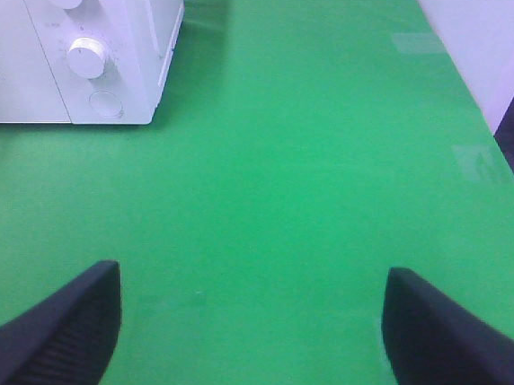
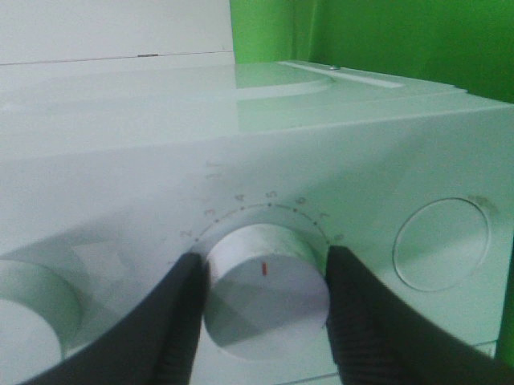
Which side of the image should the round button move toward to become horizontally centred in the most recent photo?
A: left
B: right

A

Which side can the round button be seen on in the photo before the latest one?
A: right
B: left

B

